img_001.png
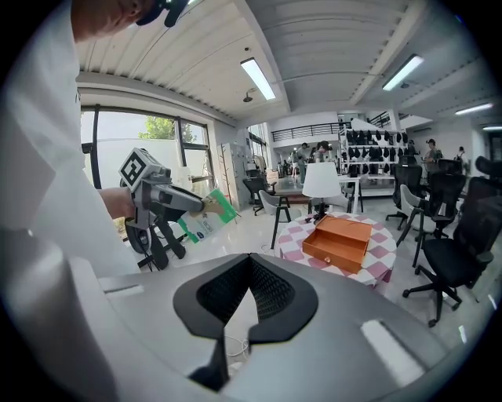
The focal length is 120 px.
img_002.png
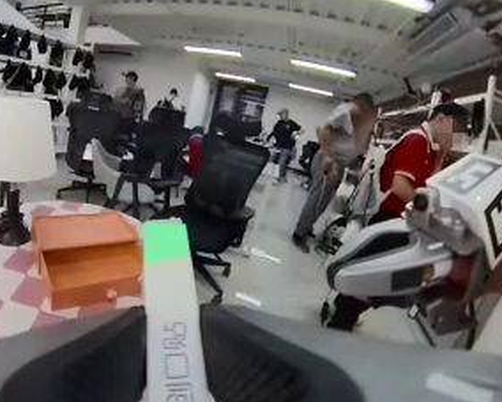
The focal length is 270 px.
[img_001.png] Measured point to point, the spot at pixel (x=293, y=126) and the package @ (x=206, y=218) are 6.00 m apart.
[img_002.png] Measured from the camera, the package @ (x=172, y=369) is 0.10 m away.
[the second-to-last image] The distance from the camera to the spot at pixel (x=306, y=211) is 2.61 m.
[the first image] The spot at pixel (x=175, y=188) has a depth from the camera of 0.24 m.
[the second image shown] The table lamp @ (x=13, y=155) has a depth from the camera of 0.38 m.
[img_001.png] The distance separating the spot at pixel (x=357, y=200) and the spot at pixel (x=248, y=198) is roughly 2.80 m.
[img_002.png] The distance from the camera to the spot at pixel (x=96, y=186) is 2.61 m.
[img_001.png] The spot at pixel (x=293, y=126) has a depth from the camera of 4.84 m.
